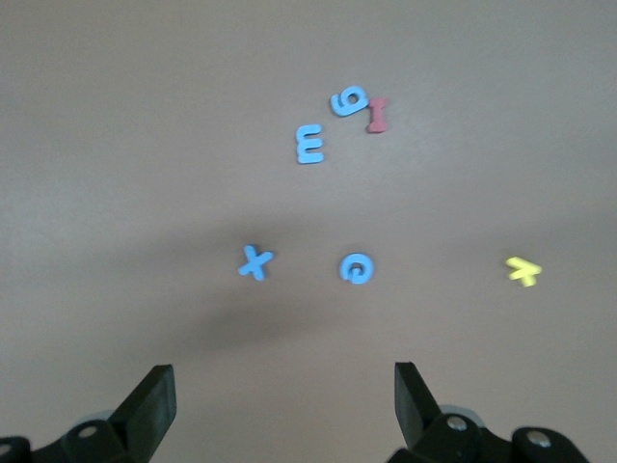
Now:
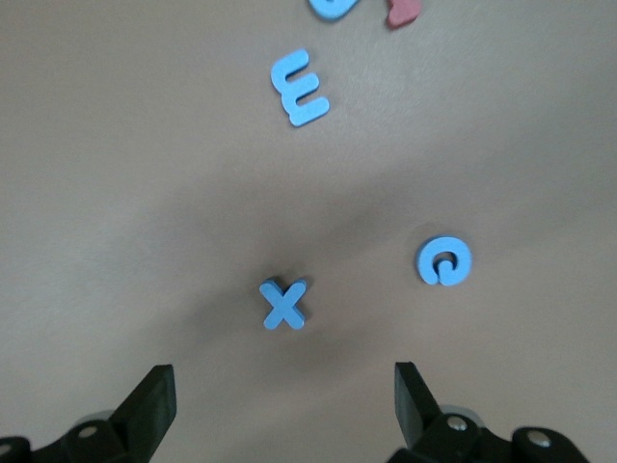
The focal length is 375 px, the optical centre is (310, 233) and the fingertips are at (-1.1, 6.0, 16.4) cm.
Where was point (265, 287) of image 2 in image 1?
[247, 248]
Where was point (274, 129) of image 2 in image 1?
[287, 160]
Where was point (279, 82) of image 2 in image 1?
[299, 136]
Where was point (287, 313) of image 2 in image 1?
[255, 268]
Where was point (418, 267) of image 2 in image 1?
[340, 267]
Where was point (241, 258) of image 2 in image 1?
[239, 226]
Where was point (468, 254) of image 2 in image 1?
[372, 267]
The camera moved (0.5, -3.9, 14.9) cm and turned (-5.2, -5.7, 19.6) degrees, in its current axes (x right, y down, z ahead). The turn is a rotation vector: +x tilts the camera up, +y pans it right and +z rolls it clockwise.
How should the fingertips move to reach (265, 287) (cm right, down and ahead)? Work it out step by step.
Same point in image 1: (247, 248)
Lens distortion: small
Without the rotation = (247, 248) rotated by (5.2, 5.7, -19.6) degrees = (287, 228)
Disparity in y = 228 - 287 = -59 px
Pixels from centre = 228 - 233 = -5 px
Depth = (focal length * move down - pixels from centre * move ahead) / disparity = (375 * (-3.9) - (-5) * 14.9) / (-59) = (-1462.5 - (-74.5)) / (-59) = -1388 / (-59) = 23.5 cm
Right of the camera = (x - centre x) * depth / focal length = (265 - 310) * 23.5 / 375 = -2.8 cm
Down from the camera = (y - centre y) * depth / focal length = (287 - 233) * 23.5 / 375 = 3.4 cm
From the fingertips = (right, down, depth) - fingertips = (-2.8, 3.4, 23.5) - (-1.1, 6.0, 16.4) = (-1.7, -2.6, 7.1) cm
If I closed now, would that point be between the fingertips? no
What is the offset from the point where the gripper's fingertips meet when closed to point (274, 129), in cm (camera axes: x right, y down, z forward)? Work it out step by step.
Same point in image 1: (287, 160)
Lens distortion: small
Without the rotation = (287, 160) rotated by (5.2, 5.7, -19.6) degrees = (294, 131)
Disparity in x = 294 - 274 = 20 px
Pixels from centre = 294 - 310 = -16 px
Depth = (focal length * move right - pixels from centre * move ahead) / disparity = (375 * 0.5 - (-16) * 14.9) / 20 = (187.5 - (-238.4)) / 20 = 425.9 / 20 = 21.3 cm
Right of the camera = (x - centre x) * depth / focal length = (274 - 310) * 21.3 / 375 = -2.0 cm
Down from the camera = (y - centre y) * depth / focal length = (129 - 233) * 21.3 / 375 = -5.9 cm
From the fingertips = (right, down, depth) - fingertips = (-2.0, -5.9, 21.3) - (-1.1, 6.0, 16.4) = (-0.9, -11.9, 4.9) cm
If I closed now, would that point be between the fingertips? no
